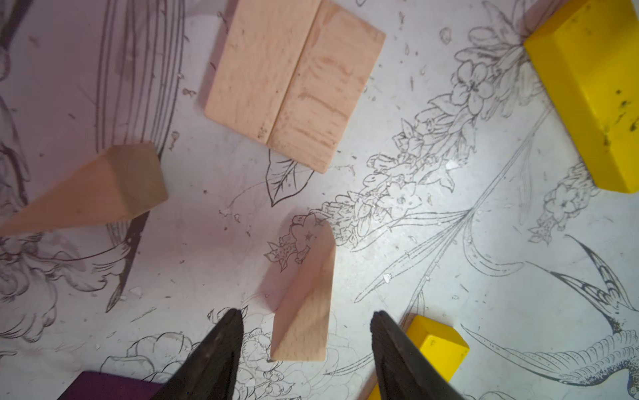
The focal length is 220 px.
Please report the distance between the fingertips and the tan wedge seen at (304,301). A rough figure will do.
about 1 centimetre
